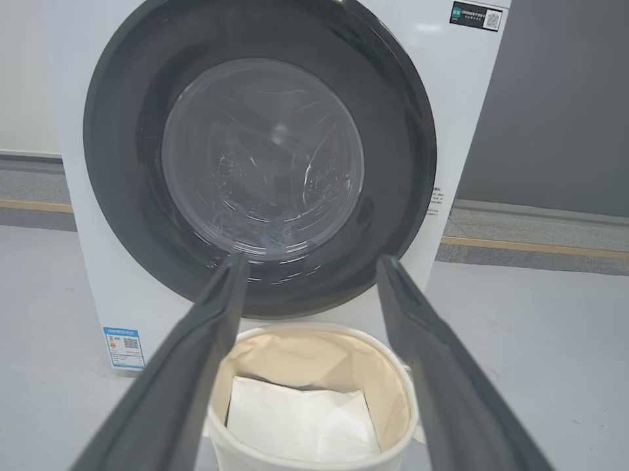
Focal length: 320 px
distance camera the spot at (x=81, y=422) approx. 632 millimeters
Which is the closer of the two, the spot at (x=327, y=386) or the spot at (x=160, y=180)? the spot at (x=160, y=180)
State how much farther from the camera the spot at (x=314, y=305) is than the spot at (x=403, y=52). approx. 183 millimeters
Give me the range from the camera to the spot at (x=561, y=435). approx. 688 millimeters
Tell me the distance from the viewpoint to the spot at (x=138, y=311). approx. 631 millimeters
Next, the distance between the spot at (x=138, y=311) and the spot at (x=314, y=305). approx. 346 millimeters
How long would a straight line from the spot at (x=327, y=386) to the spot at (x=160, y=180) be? approx. 497 millimeters
